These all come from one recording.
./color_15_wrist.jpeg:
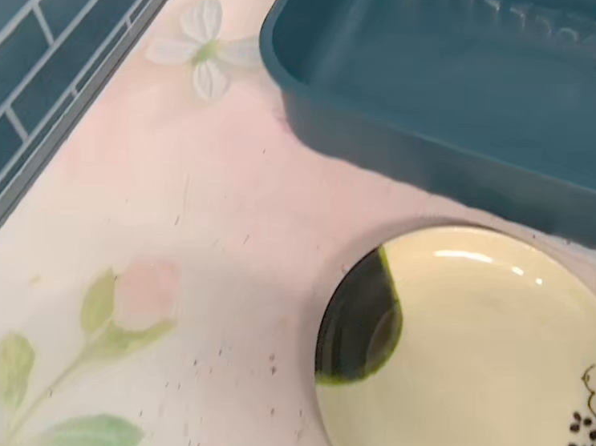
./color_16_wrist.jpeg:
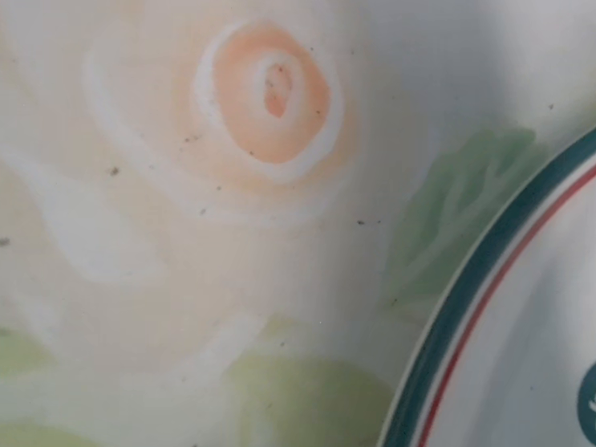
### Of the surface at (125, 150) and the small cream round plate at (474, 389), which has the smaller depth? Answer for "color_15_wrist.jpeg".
The small cream round plate at (474, 389)

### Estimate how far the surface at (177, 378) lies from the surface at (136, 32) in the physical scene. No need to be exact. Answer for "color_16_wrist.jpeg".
About 55 millimetres

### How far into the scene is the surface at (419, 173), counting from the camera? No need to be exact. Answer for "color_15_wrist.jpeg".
About 324 millimetres

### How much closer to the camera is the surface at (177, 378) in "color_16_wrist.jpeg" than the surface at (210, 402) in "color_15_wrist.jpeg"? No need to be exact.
188 millimetres

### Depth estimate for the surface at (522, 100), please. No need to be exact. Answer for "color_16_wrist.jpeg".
About 115 millimetres

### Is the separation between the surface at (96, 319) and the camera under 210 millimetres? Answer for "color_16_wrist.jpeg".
Yes

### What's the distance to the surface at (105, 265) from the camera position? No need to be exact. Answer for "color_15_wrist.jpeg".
About 327 millimetres

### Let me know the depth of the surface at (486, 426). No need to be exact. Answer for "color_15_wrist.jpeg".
About 274 millimetres

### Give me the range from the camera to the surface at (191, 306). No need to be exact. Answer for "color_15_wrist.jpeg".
About 310 millimetres

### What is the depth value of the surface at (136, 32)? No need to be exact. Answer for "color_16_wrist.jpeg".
About 104 millimetres

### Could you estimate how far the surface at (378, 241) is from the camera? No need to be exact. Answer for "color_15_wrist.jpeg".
About 326 millimetres

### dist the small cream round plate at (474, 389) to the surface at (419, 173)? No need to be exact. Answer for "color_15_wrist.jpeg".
About 115 millimetres

